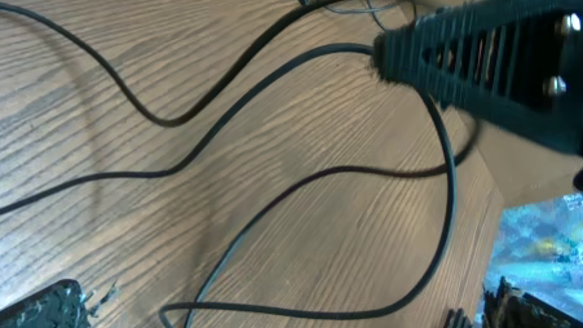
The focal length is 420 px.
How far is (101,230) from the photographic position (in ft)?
0.988

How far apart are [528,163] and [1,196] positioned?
2.888 feet

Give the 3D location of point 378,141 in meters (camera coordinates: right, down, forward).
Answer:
(0.125, -0.033, 0.607)

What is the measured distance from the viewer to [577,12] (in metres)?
0.140

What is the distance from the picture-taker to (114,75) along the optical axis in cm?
34.6

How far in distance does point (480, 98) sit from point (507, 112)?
0.036ft

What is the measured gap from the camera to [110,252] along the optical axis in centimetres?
30.1

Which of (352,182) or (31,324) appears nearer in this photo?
(31,324)

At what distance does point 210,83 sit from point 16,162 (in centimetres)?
19.1

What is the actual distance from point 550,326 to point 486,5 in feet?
0.376

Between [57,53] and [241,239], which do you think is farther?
[241,239]

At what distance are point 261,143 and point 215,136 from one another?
58 mm

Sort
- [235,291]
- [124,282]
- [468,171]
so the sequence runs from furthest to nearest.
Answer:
[468,171] > [235,291] > [124,282]

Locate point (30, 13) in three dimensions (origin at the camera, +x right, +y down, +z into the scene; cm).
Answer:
(-19.6, -11.3, 31.1)

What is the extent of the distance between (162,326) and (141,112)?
171 mm

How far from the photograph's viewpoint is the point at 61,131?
0.303m

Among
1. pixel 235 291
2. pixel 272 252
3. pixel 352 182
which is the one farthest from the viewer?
pixel 352 182

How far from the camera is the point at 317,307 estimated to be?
423 millimetres

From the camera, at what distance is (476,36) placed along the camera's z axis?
0.152 m

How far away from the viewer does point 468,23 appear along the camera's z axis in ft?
0.495

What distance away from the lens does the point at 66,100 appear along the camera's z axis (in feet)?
1.024

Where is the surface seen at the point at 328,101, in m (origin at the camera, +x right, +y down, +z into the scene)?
(0.049, -0.083, 0.552)

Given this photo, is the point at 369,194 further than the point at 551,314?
Yes
